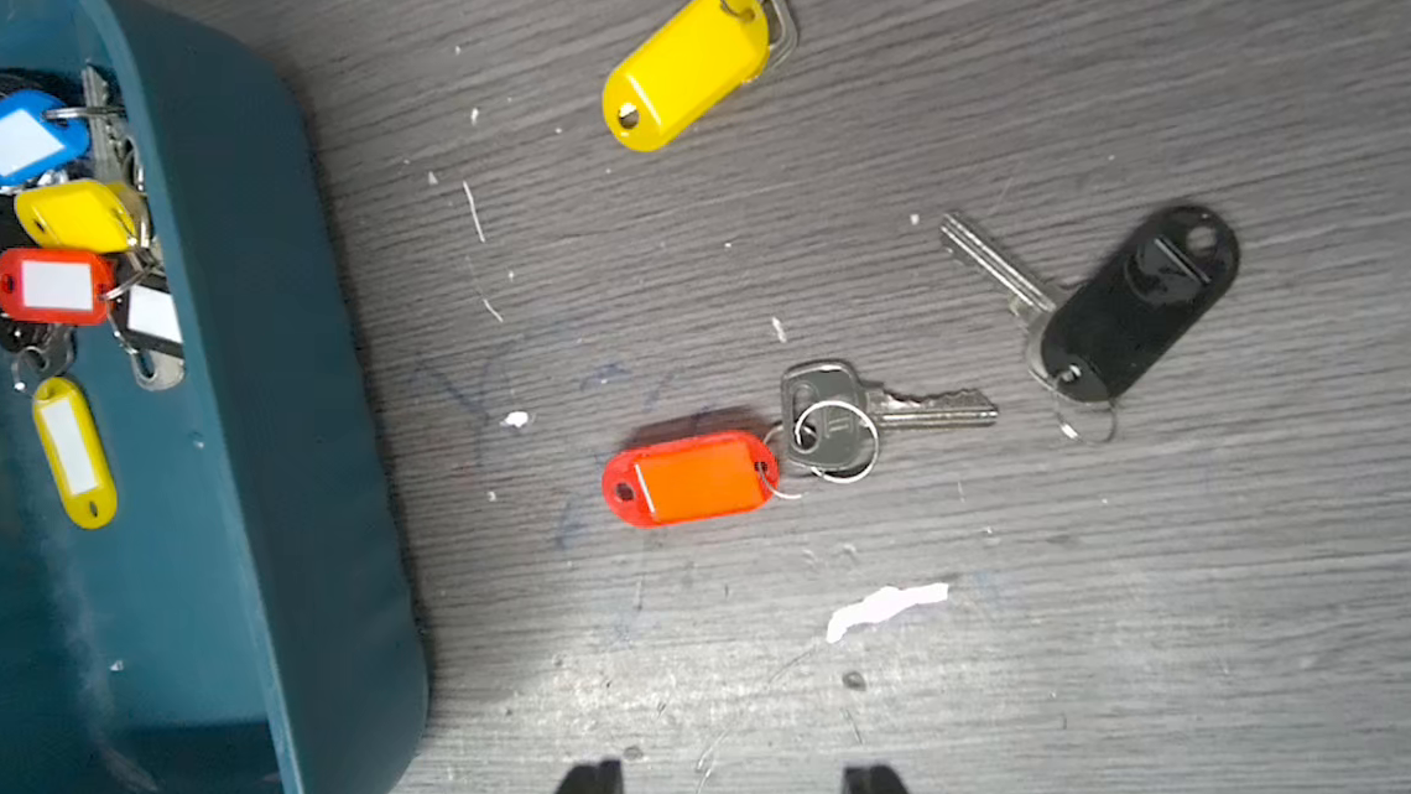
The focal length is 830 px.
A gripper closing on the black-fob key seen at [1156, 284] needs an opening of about 2.3 cm.
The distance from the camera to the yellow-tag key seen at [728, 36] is 20.5 cm.
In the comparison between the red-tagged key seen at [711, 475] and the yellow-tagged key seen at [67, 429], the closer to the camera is the red-tagged key.
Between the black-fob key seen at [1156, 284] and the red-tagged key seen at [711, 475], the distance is 11.7 cm.
